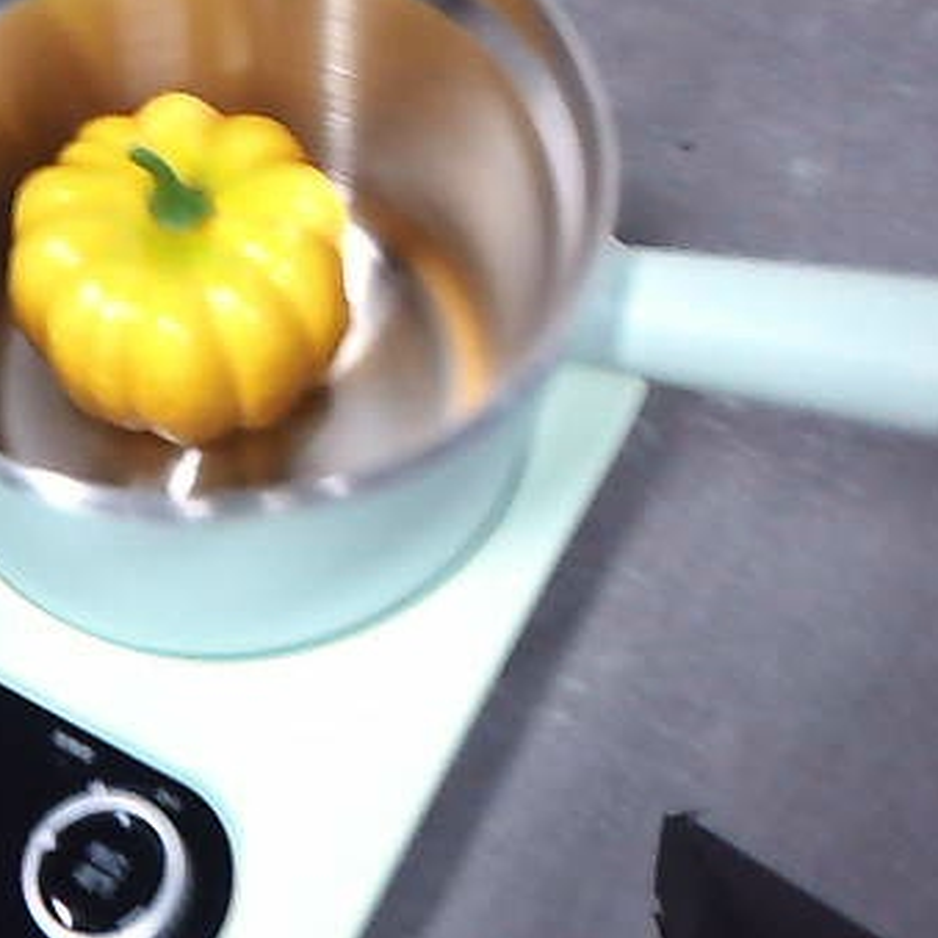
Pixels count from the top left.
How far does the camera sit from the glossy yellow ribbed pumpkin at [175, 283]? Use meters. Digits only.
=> 0.275
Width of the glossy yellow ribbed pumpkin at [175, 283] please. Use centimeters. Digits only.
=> 7.5
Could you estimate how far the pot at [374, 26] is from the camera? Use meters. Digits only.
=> 0.279
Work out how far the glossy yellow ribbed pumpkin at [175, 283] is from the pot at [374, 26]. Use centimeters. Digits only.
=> 7.3
